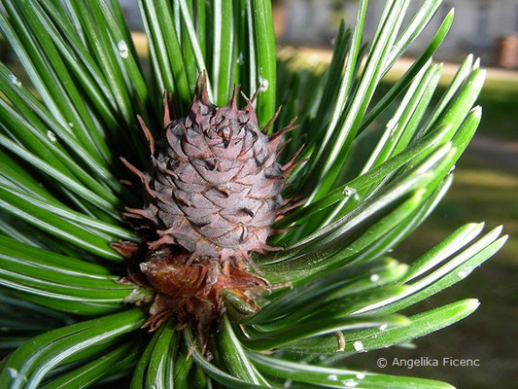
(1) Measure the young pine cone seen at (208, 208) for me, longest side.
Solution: about 1.6 centimeters
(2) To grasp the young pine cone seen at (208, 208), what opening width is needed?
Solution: about 1.1 centimeters
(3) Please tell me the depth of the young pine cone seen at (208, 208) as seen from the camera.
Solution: about 6.2 centimeters
